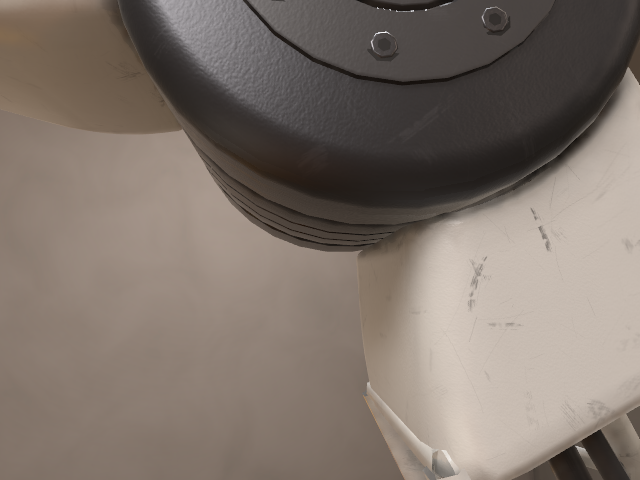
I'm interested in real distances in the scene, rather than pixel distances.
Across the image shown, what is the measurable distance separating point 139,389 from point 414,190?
85.71 inches

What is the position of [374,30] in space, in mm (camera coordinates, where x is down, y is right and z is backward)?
(-43, 11, -92)

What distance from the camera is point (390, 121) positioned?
0.09m

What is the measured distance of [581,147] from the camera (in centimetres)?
10.5

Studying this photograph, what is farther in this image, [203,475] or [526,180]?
[203,475]

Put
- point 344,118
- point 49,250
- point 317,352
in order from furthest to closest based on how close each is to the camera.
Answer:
point 317,352
point 49,250
point 344,118

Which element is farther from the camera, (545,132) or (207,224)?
(207,224)

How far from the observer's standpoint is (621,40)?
99mm

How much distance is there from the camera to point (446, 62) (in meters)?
0.09

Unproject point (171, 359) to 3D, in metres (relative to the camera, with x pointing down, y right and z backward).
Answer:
(0.542, -0.673, -2.059)

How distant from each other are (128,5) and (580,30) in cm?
9.6

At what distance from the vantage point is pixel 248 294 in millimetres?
2214

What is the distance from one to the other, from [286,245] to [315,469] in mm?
1111

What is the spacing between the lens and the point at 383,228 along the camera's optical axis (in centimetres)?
12.9

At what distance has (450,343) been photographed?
0.324 ft

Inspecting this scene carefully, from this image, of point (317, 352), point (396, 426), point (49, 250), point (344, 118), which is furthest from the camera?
point (317, 352)

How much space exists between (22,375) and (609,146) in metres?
2.25

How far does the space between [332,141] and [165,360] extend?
2.15 metres

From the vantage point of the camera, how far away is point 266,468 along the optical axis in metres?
2.15

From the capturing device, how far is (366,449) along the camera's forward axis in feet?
7.64

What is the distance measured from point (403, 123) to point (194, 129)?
4.5cm

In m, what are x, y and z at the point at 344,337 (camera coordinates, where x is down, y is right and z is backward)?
(0.507, 0.127, -2.360)

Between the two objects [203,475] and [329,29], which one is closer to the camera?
[329,29]
